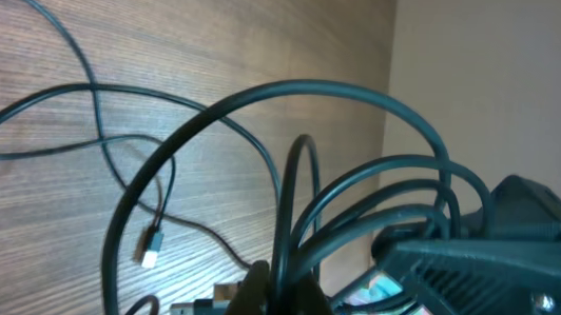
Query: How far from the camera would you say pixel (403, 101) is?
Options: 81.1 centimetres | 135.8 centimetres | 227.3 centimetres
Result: 81.1 centimetres
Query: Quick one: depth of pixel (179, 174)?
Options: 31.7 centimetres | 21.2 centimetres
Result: 31.7 centimetres
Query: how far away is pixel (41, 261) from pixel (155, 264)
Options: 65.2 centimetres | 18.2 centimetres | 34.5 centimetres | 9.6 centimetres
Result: 9.6 centimetres
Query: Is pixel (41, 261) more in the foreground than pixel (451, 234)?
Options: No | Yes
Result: No
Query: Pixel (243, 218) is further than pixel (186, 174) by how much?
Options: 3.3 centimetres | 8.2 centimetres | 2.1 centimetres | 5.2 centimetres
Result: 8.2 centimetres
